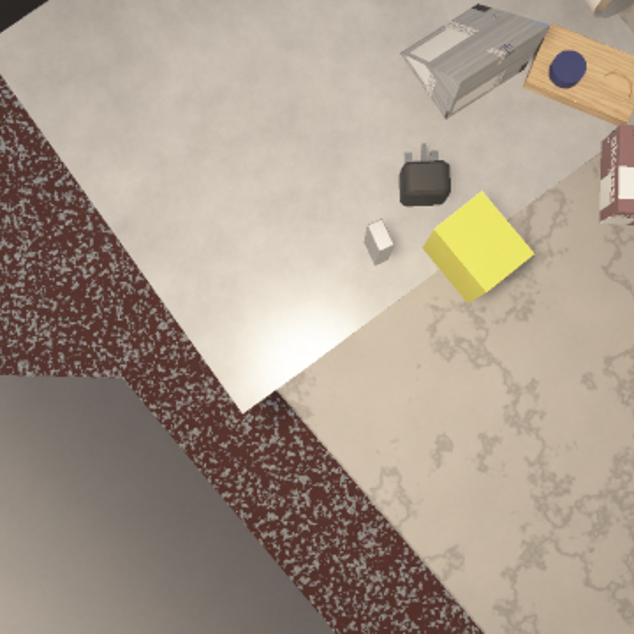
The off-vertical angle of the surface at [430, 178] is 90 degrees.
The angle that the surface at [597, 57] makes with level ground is 0 degrees.
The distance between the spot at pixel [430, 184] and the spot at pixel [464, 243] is 2.6 inches.
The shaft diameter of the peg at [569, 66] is 1.1 inches.
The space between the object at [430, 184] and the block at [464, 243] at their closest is 0.7 inches.
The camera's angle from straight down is 6 degrees.
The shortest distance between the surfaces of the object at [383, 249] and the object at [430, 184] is 1.3 inches.
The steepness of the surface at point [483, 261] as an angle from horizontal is 0 degrees.
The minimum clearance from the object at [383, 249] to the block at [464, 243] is 1.2 inches.
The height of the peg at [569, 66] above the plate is 0.5 inches.
